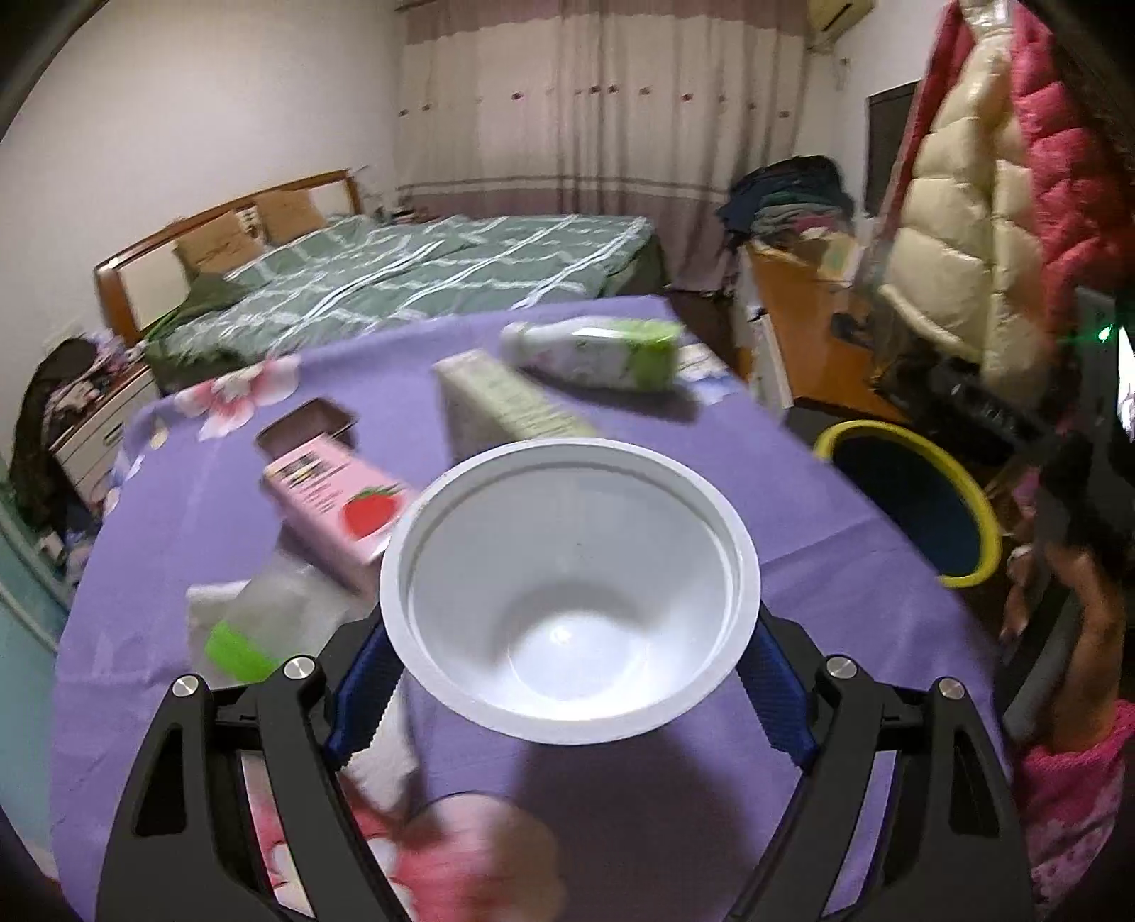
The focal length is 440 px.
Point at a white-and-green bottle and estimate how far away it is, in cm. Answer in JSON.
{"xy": [596, 352], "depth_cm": 32.9}
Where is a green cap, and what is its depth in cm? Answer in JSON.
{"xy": [241, 654], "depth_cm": 12.0}
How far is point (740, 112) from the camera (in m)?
1.920
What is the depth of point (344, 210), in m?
2.316
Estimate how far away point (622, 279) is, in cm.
131.6
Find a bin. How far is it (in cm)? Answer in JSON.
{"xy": [887, 428], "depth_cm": 39.8}
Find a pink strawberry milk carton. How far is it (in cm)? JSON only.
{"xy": [334, 497], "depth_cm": 20.1}
